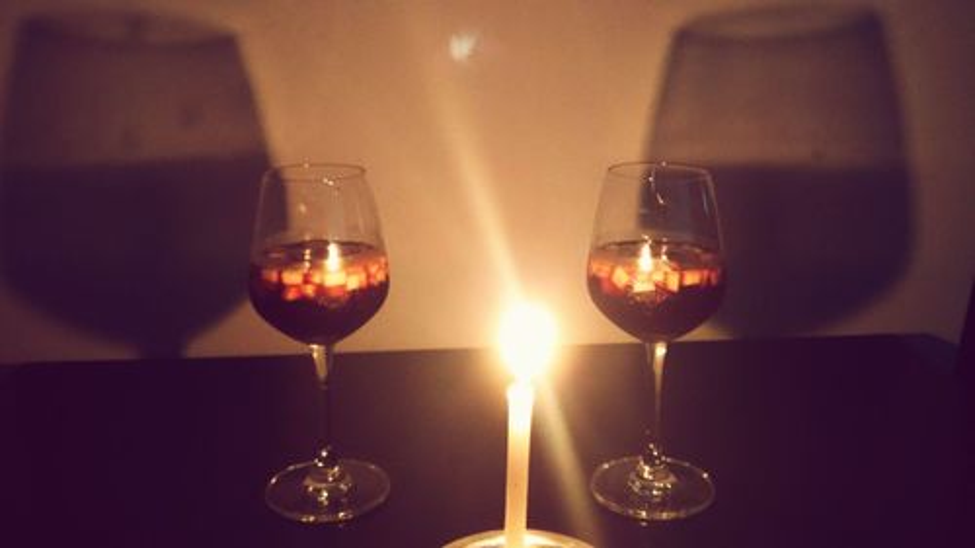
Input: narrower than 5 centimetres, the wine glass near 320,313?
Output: no
